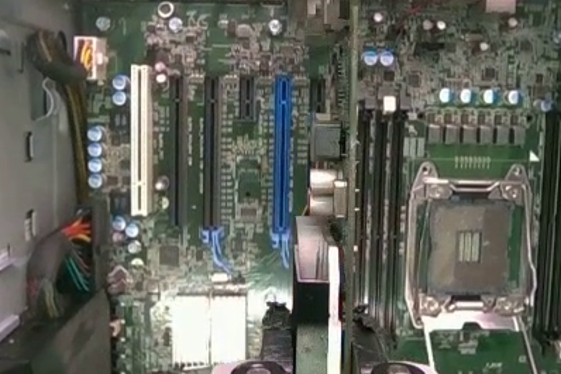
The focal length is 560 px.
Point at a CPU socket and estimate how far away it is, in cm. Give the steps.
Location: (470, 266)
Opposite edges: (469, 179), (469, 323)
Size in the image = 323 - 179 = 144 px
Actual size ≈ 8.7 cm
Distance = focal length × actual size / size in the image = 560 × 8.7 / 144 = 33.8 cm
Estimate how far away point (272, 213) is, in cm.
33.1
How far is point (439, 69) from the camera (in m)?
0.330
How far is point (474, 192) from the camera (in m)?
0.336
